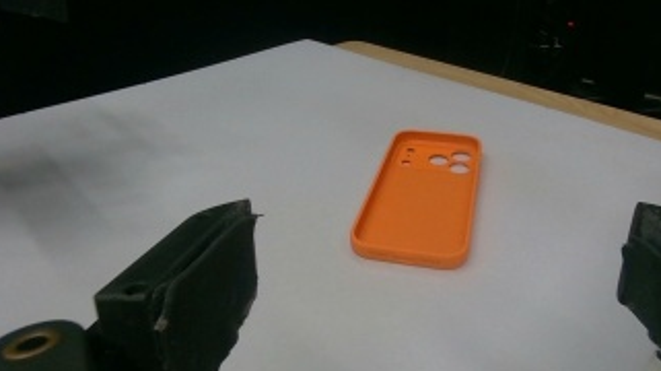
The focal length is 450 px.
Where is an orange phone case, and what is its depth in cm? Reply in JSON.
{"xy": [412, 225], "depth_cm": 30.2}
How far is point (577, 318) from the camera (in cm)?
23.6
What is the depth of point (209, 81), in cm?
53.4
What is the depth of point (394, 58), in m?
0.653
